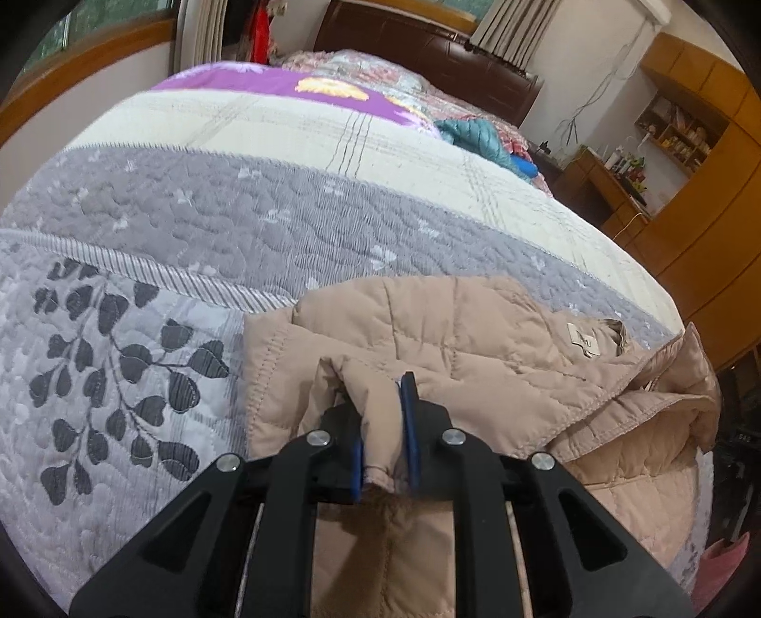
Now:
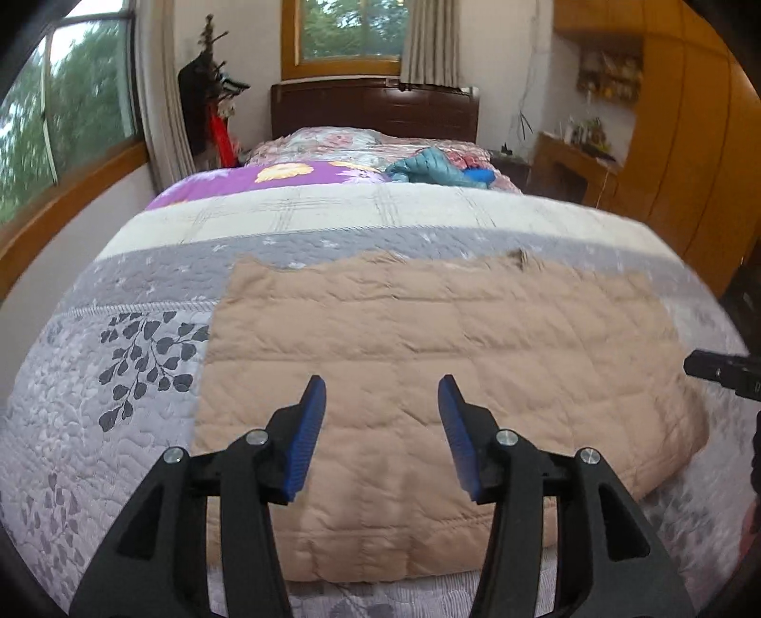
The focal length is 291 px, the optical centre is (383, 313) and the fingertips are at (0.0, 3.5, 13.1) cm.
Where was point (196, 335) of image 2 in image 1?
[198, 359]
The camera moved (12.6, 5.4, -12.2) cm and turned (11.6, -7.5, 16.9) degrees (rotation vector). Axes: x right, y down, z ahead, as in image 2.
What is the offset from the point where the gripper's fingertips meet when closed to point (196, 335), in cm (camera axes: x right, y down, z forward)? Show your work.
In image 1: (198, 359)
Lens distortion: noticeable, but triangulation still works here
Corrected for the turn = (198, 359) rotated by (-11.6, 7.5, -16.9) degrees = (266, 464)
Disparity in y = 464 - 335 = 129 px
Pixels from centre = 464 - 313 = 151 px
Depth = (focal length × move down - pixels from centre × move ahead) / disparity = (291 × 5.4 - 151 × (-12.2)) / 129 = (1571.4 - (-1842.2)) / 129 = 3413.6 / 129 = 26.5 cm
Right of the camera ≈ -20.0 cm
Down from the camera ≈ 2.4 cm
From the fingertips = (right, down, depth) - fingertips = (-20.0, 2.4, 26.5) - (0.0, 3.5, 13.1) = (-20.0, -1.1, 13.4) cm
Between the fingers? no
